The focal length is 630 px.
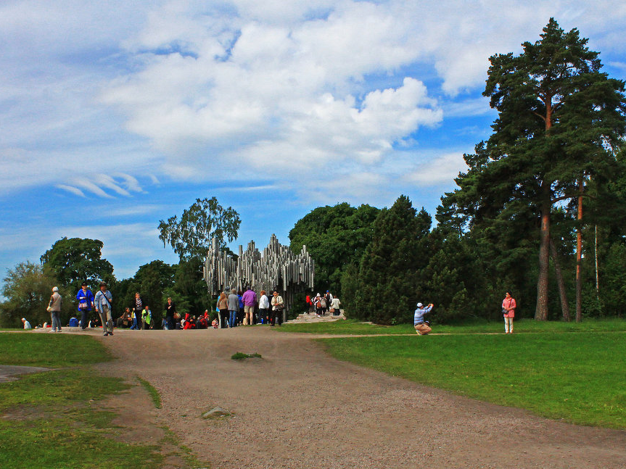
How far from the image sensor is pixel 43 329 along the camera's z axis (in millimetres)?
28242

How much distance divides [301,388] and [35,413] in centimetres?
502

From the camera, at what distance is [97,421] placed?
8529mm

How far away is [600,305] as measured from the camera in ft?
177

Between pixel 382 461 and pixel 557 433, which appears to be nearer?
pixel 382 461

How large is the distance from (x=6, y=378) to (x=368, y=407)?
7367 mm

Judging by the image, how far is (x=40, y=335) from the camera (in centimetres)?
2046

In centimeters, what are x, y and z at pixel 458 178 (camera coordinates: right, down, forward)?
(1112, -426, 4892)

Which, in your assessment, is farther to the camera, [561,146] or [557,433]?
[561,146]

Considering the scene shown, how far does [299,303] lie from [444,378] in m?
47.8

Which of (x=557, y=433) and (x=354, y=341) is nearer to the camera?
(x=557, y=433)

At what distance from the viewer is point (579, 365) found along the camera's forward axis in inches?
602

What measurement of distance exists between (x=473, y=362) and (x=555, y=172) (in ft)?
73.6

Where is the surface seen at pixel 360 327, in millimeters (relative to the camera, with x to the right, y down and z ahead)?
(2128, 4221, 28842)

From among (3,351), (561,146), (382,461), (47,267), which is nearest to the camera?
(382,461)

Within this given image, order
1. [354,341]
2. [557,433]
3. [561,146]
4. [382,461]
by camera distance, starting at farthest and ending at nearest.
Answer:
[561,146]
[354,341]
[557,433]
[382,461]

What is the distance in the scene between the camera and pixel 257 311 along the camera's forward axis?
41057 millimetres

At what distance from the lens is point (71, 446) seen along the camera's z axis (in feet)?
23.1

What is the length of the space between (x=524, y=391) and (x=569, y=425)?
2914 mm

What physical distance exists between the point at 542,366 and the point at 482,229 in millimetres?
25037

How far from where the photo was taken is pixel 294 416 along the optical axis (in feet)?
31.2

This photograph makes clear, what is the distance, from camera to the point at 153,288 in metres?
53.2

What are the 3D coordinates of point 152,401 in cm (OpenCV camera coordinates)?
(-270, 281, 1051)
